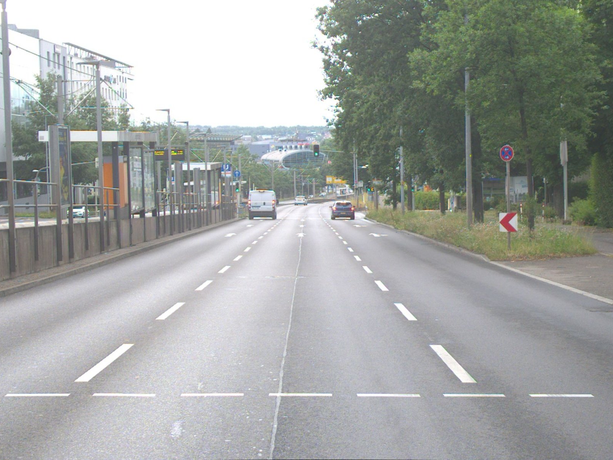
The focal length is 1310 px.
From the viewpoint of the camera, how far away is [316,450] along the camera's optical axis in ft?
27.3

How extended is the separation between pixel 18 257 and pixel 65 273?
220 cm

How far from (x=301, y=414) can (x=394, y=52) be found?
37.8 meters

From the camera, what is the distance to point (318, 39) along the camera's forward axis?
47.7 m

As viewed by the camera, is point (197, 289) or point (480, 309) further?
point (197, 289)

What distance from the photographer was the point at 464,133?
4753cm

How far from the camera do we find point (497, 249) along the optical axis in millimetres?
35510

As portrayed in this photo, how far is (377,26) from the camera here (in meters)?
44.0

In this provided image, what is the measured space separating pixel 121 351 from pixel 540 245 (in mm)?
22695

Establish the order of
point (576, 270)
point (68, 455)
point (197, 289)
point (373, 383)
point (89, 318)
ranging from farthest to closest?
point (576, 270), point (197, 289), point (89, 318), point (373, 383), point (68, 455)

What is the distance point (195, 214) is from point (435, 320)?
4147 cm

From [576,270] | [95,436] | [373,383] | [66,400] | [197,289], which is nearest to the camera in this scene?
[95,436]

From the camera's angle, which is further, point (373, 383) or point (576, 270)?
point (576, 270)

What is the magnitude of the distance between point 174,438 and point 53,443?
0.78 metres

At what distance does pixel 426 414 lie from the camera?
978cm

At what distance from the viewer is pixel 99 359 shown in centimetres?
1302

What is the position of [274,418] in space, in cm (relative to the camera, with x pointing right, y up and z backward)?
(-23, -135, -947)

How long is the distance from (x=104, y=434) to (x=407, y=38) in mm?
39114

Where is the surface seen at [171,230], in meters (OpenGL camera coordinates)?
(-5.05, -0.02, -49.07)

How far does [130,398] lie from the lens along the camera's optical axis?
10374 mm

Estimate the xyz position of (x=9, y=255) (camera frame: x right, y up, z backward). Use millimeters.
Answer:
(-5370, -457, -23737)

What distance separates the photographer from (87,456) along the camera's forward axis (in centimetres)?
815

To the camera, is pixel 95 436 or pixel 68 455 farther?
pixel 95 436
